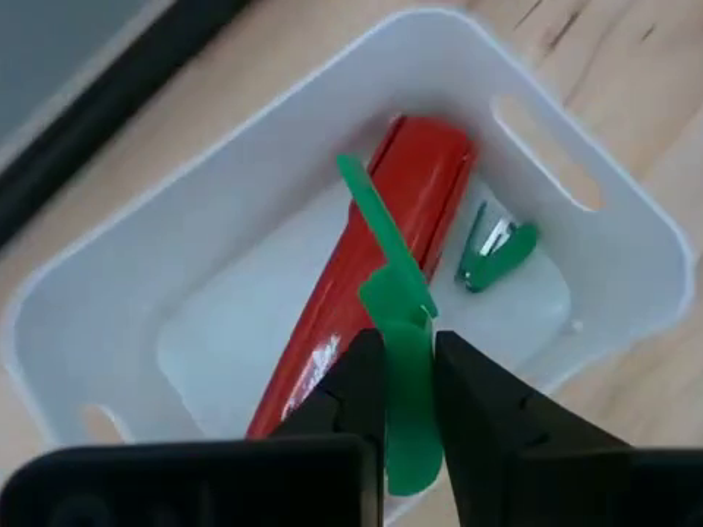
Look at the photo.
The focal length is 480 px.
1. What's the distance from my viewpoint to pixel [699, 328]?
Approximately 0.209 m
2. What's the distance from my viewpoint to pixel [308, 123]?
Approximately 0.185 m
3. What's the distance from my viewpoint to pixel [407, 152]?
Approximately 0.190 m
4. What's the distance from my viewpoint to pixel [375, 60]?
Approximately 0.179 m
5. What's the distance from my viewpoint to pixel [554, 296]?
Approximately 0.217 m
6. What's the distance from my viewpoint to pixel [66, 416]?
Approximately 0.161 m
